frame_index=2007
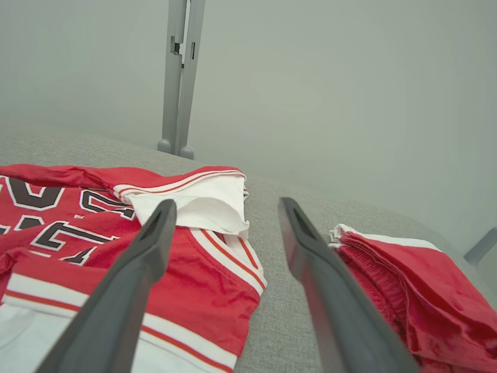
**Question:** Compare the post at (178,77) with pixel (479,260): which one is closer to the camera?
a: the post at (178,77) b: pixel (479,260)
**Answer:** a

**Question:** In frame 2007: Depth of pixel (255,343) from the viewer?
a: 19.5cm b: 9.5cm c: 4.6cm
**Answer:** a

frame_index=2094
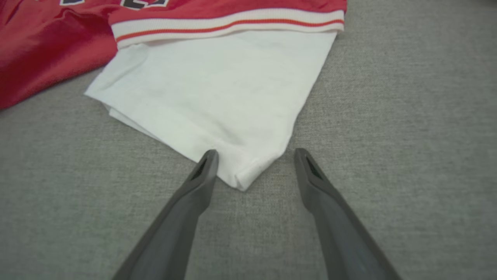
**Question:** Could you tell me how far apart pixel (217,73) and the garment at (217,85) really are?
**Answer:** 1.0cm.

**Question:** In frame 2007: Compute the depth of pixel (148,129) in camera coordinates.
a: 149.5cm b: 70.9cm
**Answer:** b

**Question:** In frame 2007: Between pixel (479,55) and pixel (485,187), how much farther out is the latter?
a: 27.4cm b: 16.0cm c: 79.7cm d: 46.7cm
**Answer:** b

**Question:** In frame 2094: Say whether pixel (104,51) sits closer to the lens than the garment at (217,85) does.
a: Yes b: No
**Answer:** b

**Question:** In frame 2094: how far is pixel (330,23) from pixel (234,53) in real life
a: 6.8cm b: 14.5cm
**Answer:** a

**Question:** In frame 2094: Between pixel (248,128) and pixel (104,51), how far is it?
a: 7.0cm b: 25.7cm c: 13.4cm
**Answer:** c

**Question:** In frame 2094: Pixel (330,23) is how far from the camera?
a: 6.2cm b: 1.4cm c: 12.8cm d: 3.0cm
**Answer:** c

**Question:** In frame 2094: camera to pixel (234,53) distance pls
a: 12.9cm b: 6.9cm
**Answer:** a

